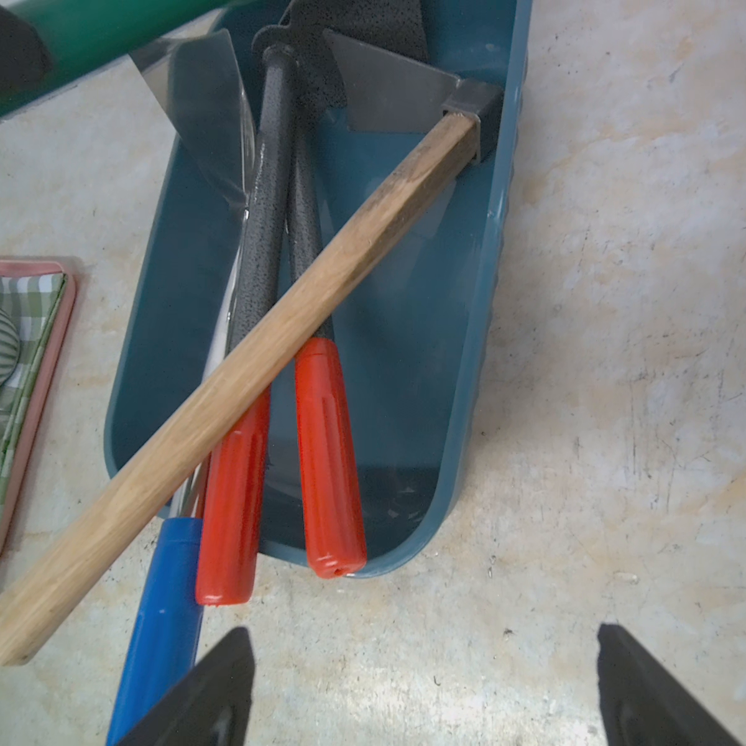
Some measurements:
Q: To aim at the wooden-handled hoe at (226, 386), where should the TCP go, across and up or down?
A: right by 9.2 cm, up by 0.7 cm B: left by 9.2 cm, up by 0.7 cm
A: B: left by 9.2 cm, up by 0.7 cm
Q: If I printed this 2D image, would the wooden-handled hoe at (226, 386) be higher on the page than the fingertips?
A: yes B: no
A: A: yes
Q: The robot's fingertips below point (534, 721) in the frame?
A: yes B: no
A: B: no
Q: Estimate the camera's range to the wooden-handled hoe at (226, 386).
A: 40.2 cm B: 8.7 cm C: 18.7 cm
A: C: 18.7 cm
